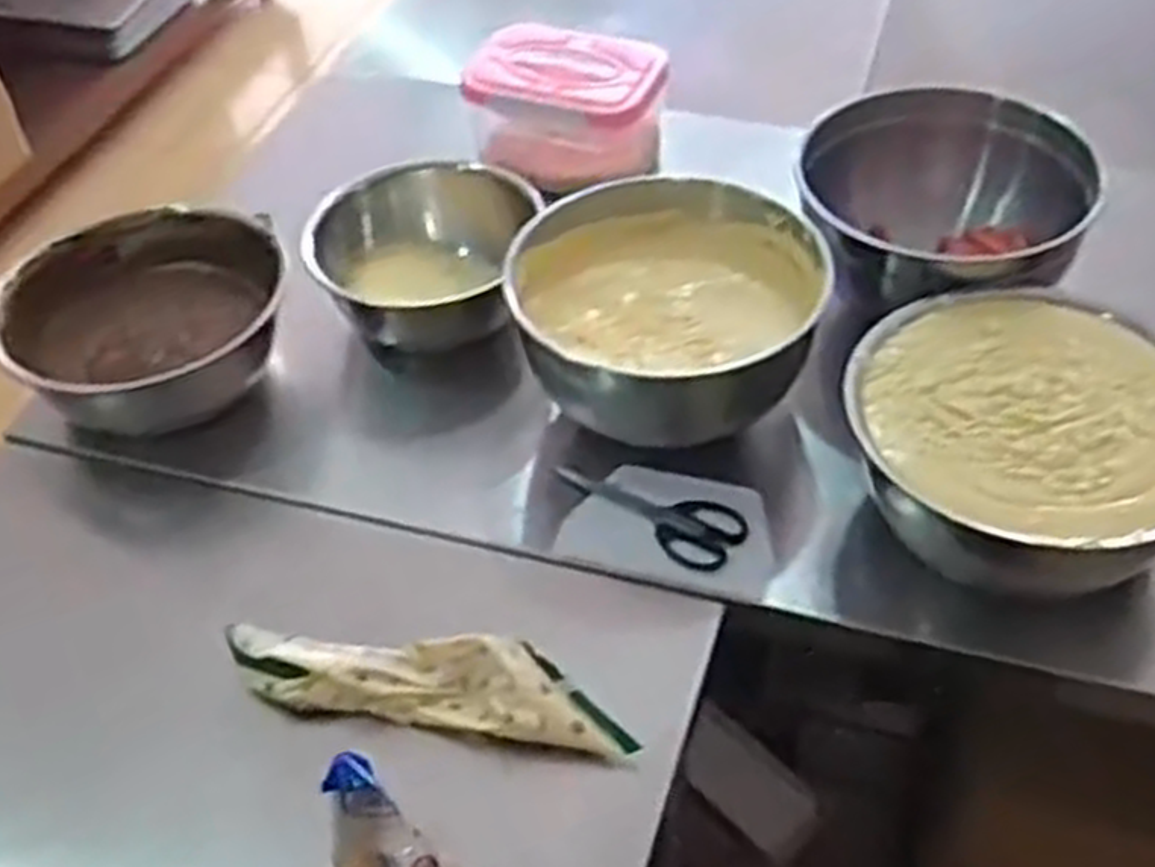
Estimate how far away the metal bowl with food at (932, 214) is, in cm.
119.4
